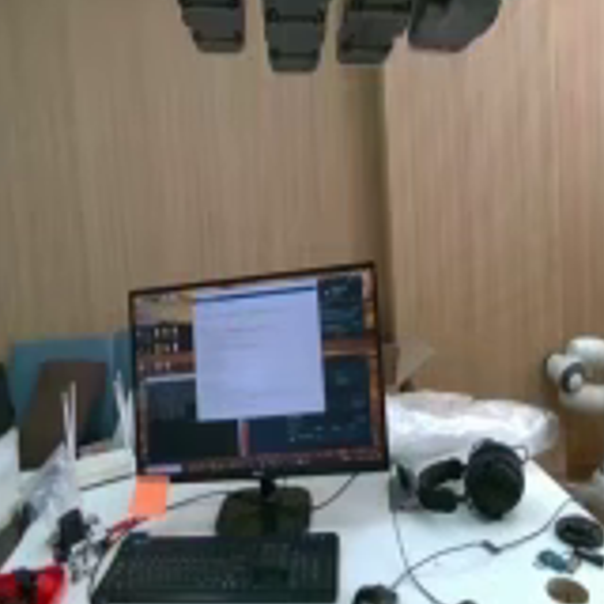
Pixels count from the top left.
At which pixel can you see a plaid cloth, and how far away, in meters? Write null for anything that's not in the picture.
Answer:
null
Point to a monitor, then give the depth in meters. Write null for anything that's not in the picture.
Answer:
column 258, row 379, 1.10 m
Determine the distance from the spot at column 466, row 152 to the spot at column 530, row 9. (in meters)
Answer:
About 0.65 m.
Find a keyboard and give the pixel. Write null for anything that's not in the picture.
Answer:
column 220, row 568
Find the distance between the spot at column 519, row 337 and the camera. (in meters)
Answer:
About 2.73 m.
